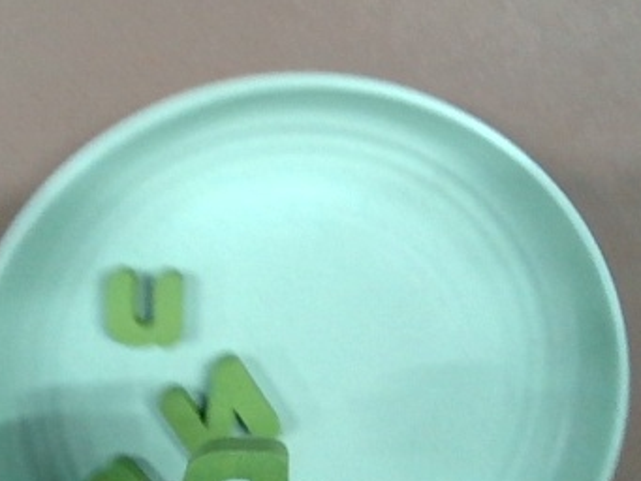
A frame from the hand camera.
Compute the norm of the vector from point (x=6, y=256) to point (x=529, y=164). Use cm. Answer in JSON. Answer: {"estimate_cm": 14.7}
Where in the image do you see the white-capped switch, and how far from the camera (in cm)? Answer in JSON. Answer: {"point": null, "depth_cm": null}
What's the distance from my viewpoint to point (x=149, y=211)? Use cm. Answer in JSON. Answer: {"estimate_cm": 21.3}
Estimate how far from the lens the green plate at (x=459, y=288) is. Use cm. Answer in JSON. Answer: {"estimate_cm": 23.3}
